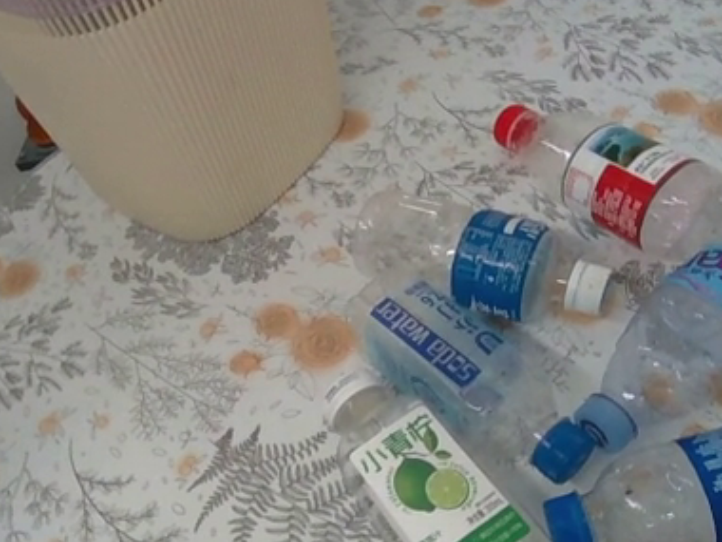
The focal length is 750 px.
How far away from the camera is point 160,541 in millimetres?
441

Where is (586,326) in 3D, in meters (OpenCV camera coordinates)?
(0.143, 0.036, 0.481)

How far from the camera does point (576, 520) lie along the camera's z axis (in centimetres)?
36.7

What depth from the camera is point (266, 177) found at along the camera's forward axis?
22.54 inches

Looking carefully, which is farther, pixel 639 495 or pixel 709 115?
pixel 709 115

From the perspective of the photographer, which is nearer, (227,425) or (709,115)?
(227,425)

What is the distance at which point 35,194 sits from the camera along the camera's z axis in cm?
67.9

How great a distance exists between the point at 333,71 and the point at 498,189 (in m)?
0.162

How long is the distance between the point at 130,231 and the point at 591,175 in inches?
14.38

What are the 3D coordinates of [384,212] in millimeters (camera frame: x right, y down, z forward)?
(16, -39, 517)

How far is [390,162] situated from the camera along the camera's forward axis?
0.613 metres

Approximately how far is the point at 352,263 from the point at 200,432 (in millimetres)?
165

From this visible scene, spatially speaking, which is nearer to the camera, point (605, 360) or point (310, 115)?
point (605, 360)

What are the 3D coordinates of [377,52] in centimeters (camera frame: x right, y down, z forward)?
(1.4, -19.9, 70.9)

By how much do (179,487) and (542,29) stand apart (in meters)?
0.493

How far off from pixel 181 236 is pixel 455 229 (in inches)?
9.22

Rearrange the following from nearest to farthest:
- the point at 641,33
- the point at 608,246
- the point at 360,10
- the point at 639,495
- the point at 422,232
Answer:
1. the point at 639,495
2. the point at 422,232
3. the point at 608,246
4. the point at 641,33
5. the point at 360,10

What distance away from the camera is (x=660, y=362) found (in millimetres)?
454

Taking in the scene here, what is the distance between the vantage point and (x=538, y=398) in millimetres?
408

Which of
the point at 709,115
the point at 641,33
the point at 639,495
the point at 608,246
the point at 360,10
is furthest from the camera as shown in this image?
the point at 360,10

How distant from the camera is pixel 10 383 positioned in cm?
54.4

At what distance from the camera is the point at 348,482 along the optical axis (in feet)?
1.453

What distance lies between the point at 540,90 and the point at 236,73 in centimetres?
26.5
